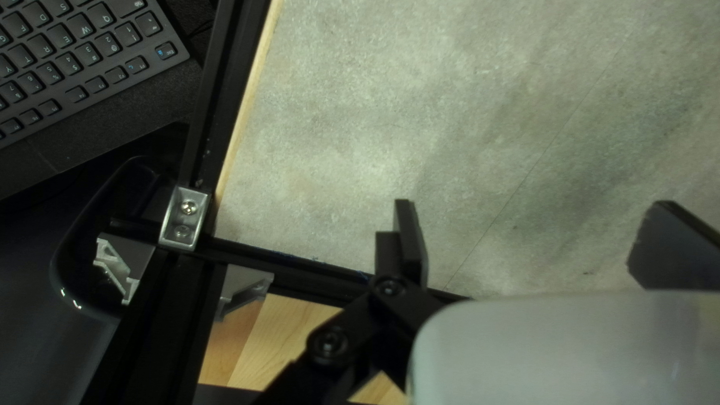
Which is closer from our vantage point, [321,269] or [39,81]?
[321,269]

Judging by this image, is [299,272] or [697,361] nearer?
[697,361]

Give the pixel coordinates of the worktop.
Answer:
(360, 150)

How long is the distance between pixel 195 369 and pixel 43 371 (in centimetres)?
48.5

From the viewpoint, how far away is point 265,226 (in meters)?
0.249

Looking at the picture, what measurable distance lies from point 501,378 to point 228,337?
10.89 inches

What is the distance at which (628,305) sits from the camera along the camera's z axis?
79mm

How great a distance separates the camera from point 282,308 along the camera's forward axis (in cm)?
29.4

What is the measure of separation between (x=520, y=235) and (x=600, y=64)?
11.7 centimetres

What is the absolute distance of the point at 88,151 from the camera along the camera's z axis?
386 mm

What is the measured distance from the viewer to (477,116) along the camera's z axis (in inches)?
8.82

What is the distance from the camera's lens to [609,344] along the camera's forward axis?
0.071 meters

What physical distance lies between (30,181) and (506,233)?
44.6 centimetres

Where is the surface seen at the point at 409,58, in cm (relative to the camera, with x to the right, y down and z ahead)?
(2.5, -7.3, 20.2)

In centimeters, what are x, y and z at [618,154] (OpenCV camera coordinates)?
(16.2, -3.1, 25.0)

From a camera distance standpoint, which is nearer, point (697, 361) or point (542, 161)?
point (697, 361)

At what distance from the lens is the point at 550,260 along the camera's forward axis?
0.297 m

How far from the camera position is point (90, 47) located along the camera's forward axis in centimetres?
32.4
